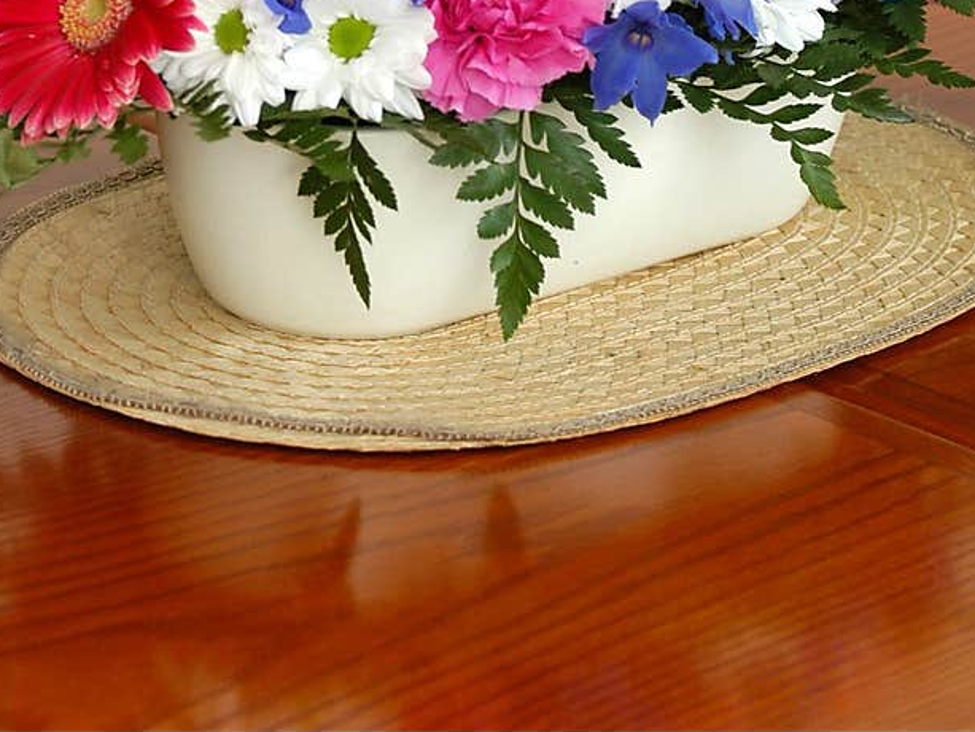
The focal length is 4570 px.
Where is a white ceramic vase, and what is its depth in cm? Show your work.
Pixel: (442, 229)
Opposite edges: (183, 244), (802, 190)
Apparent size = sqrt((802 - 183)**2 + (244 - 190)**2) = 621 px
Actual size ~ 23.7 cm
Depth = focal length * actual size / apparent size = 4570 * 23.7 / 621 = 174.4 cm
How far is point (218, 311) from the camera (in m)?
1.77
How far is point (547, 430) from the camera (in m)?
1.68
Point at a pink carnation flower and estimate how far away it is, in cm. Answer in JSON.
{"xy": [504, 7], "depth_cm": 166.5}
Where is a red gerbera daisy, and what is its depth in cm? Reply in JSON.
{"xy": [81, 8], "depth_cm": 168.5}
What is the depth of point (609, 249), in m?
1.79
